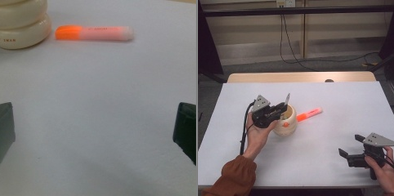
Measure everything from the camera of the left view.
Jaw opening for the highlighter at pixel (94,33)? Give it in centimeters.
2.0

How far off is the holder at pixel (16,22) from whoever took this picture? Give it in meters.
0.241

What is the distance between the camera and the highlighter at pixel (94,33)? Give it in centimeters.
26.5

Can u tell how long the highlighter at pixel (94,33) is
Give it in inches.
4.7

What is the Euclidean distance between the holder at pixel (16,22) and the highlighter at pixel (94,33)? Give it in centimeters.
11.1

